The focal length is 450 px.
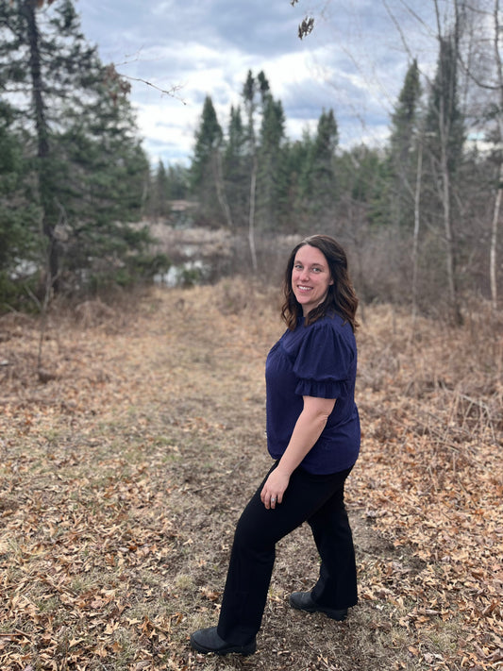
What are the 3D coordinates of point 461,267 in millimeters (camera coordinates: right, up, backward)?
(5322, 1718, -11258)

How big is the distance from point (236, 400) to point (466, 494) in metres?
3.51

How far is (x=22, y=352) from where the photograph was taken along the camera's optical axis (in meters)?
7.21

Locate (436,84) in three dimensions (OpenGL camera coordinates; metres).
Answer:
(3.77, 5.12, -9.08)

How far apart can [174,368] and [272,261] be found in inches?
406

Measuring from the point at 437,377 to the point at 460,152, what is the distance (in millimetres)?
7394

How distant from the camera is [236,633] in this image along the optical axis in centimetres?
229

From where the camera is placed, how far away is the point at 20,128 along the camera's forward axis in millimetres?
10578

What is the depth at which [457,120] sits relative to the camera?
31.2 ft

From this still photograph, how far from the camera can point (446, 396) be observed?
18.7 feet

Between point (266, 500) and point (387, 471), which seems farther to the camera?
point (387, 471)

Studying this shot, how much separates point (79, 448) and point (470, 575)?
3.69 metres

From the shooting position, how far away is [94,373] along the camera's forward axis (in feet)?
22.9

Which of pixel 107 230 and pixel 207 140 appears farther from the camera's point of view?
pixel 207 140

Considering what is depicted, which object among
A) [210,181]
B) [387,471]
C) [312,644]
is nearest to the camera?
[312,644]

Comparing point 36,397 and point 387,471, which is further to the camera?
point 36,397

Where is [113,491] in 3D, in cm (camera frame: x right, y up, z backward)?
(-122, -137, -393)

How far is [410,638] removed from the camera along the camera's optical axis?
2.53 metres

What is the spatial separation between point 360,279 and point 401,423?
675 cm

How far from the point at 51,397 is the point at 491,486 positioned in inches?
203

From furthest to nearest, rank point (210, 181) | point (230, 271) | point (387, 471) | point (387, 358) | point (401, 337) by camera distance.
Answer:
point (210, 181) → point (230, 271) → point (401, 337) → point (387, 358) → point (387, 471)

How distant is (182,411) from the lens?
6.06m

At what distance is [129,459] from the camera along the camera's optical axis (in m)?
4.54
